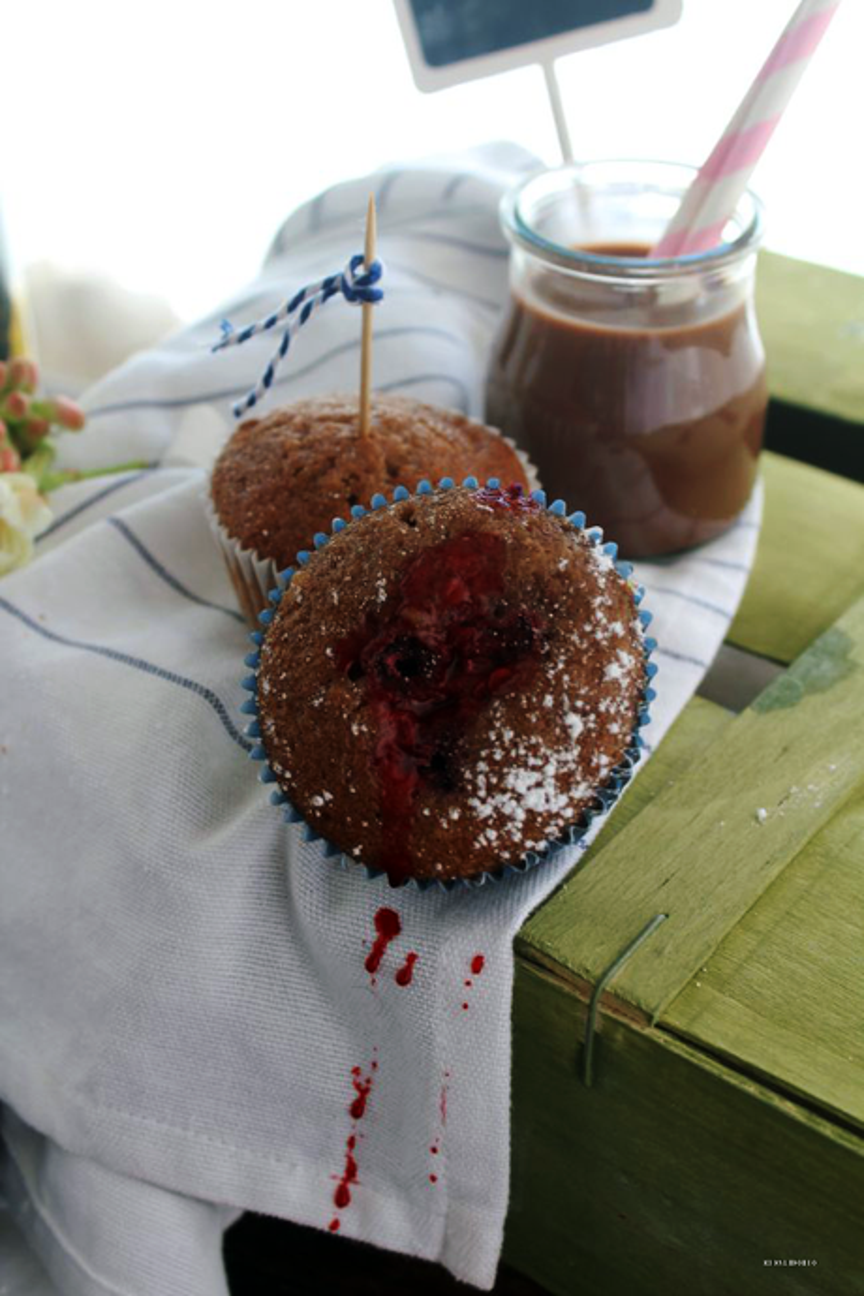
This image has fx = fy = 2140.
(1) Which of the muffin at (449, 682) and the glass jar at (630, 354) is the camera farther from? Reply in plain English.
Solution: I think the glass jar.
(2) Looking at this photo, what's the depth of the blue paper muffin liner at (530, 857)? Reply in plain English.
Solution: 0.392 m.
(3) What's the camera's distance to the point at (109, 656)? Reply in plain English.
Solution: I'd say 0.452 m.
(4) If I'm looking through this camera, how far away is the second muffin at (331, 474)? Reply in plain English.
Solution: About 0.448 m from the camera.
